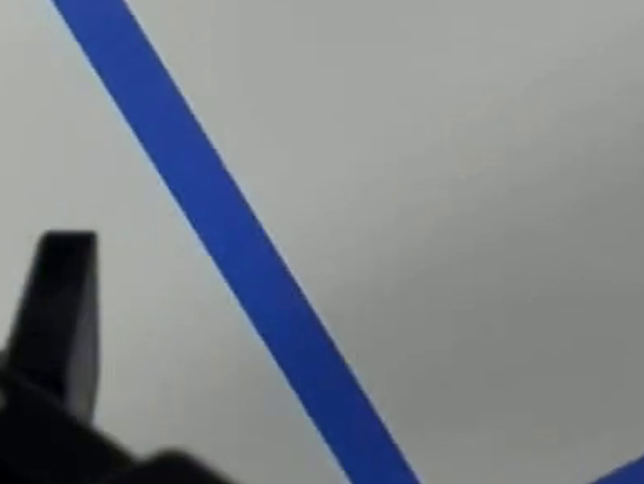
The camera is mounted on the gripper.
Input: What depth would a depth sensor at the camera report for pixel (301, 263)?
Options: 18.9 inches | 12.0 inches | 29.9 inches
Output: 18.9 inches
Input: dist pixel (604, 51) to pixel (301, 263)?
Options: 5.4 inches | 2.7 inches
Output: 5.4 inches
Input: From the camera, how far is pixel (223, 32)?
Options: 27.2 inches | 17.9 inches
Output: 17.9 inches
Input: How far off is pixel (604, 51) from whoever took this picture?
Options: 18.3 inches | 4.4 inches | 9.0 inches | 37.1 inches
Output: 18.3 inches
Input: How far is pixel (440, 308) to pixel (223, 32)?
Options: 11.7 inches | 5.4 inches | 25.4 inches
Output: 5.4 inches
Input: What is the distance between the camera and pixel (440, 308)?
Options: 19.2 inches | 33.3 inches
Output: 19.2 inches
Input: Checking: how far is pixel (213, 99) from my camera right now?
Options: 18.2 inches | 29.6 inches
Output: 18.2 inches
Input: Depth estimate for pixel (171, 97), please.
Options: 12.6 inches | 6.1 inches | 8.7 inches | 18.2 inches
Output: 18.2 inches
